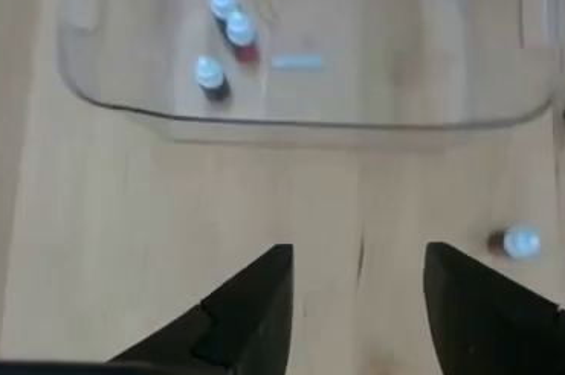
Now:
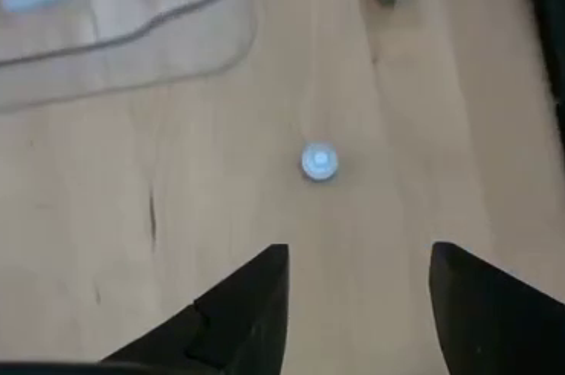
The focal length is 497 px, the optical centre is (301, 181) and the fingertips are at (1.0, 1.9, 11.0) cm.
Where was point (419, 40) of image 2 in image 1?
out of view
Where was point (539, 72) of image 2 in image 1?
out of view
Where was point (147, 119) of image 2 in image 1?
[369, 179]
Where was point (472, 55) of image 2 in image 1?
out of view
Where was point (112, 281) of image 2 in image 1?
[319, 302]
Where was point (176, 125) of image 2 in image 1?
[392, 188]
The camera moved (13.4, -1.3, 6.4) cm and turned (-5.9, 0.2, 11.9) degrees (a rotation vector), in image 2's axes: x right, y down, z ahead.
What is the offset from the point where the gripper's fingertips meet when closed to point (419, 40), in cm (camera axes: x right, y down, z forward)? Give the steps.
Same point in image 1: out of view, so can't triangulate
Estimated depth: about 30.2 cm
Right of the camera = (x - centre x) * depth / focal length = (419 - 301) * 30.2 / 497 = 7.2 cm
Down from the camera = (y - centre y) * depth / focal length = (40 - 181) * 30.2 / 497 = -8.6 cm
Offset = (right, down, depth) - fingertips = (7.2, -8.6, 30.2) - (1.0, 1.9, 11.0) = (6.2, -10.5, 19.2) cm
Between the fingers? no
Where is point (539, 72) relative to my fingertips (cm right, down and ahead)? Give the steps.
Same point in image 1: out of view, so can't triangulate
Estimated depth: about 30.3 cm
Right of the camera: about 14.7 cm
Down from the camera: about -6.7 cm
Offset = (right, down, depth) - fingertips = (14.7, -6.7, 30.3) - (1.0, 1.9, 11.0) = (13.7, -8.6, 19.3) cm
Between the fingers? no
